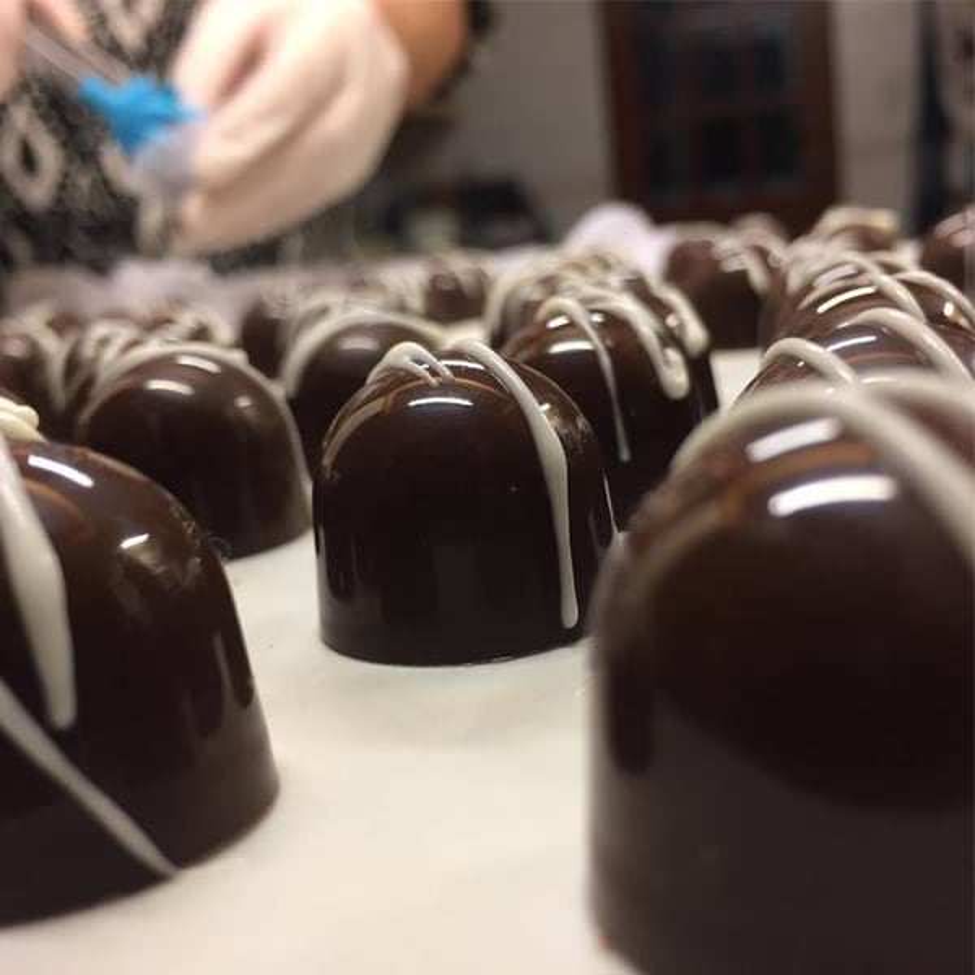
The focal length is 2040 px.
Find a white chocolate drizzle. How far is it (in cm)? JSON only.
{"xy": [546, 460], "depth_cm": 17.9}
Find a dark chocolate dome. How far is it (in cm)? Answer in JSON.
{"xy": [457, 512], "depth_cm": 17.9}
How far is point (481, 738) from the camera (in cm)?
16.6
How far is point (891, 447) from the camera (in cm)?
12.9
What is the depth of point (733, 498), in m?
0.131
